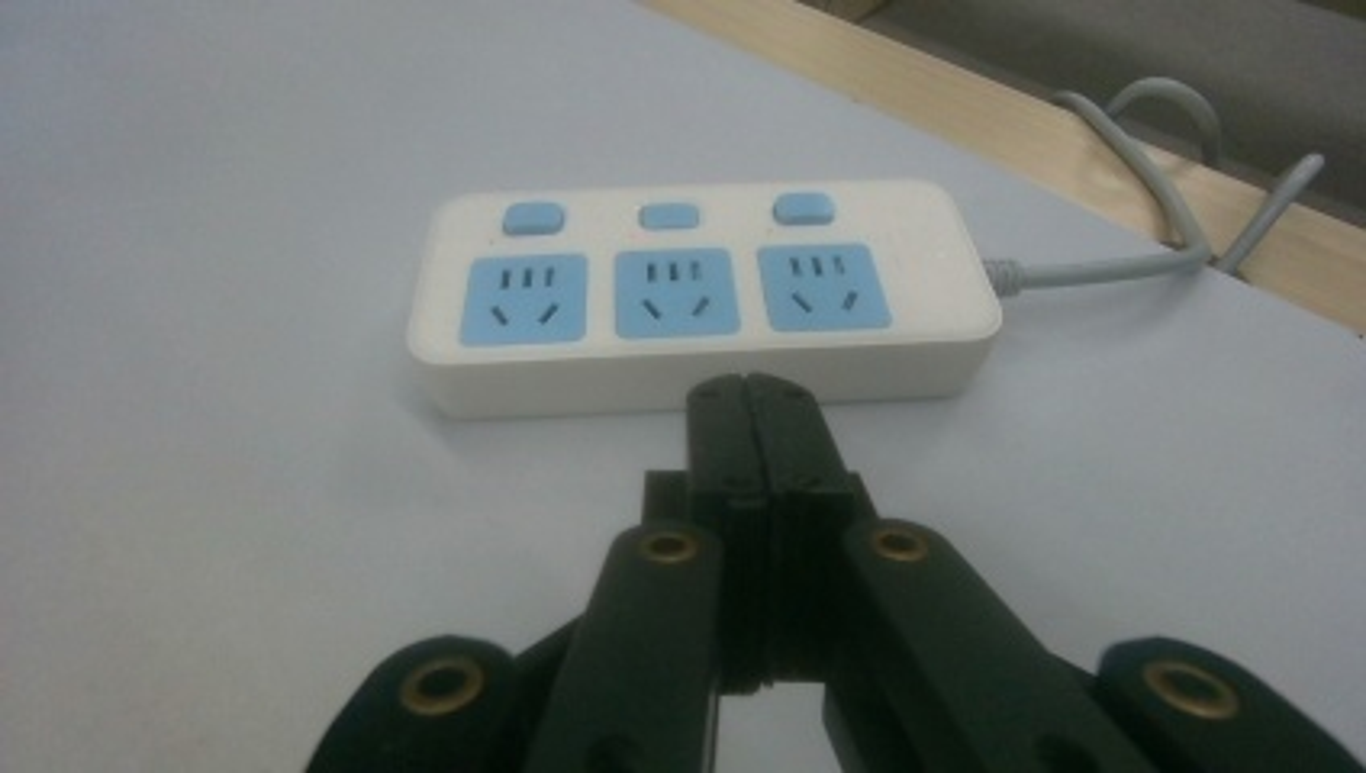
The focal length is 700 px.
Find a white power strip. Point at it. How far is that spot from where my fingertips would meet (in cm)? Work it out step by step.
Where the fingertips would meet: pixel (737, 427), depth ≈ 11.2 cm
White power strip: pixel (604, 297), depth ≈ 19.8 cm
Forward = object depth - fingertip depth = 19.8 - 11.2 = 8.6 cm
Right of the fingertips ≈ -3.1 cm
Down from the fingertips ≈ -3.1 cm
Distance = sqrt(forward^2 + right^2 + down^2) = sqrt(8.6^2 + (-3.1)^2 + (-3.1)^2) = 9.7 cm
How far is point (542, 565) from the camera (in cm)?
18.3
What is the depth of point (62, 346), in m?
0.23
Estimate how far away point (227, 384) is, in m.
0.22
